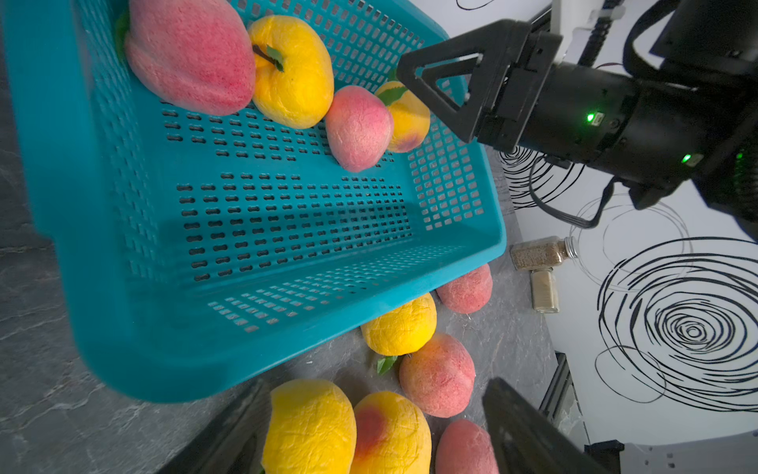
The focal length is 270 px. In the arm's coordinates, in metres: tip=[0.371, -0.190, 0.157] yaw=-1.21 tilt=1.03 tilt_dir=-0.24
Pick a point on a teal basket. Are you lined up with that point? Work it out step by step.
Teal basket: pixel (233, 251)
Going straight down, the gripper lands at: (241, 360)
Gap right in the picture ≈ -0.019 m
Gap up in the picture ≈ 0.075 m
Picture right, in the arm's axes = (cos(yaw), sin(yaw)) = (cos(-1.21), sin(-1.21)) = (0.353, -0.936)
Picture up, in the arm's axes = (-sin(yaw), cos(yaw)) = (0.936, 0.353)
Move = gap right × picture right + gap up × picture up = -0.019 × (0.353, -0.936) + 0.075 × (0.936, 0.353) = (0.063, 0.044) m
New position = tip + move = (0.371, -0.190) + (0.063, 0.044) = (0.434, -0.146) m
Length of the move = √(0.063² + 0.044²) = 0.077 m
Lined up (within 0.02 m)? 0.077 ≥ 0.02, so no
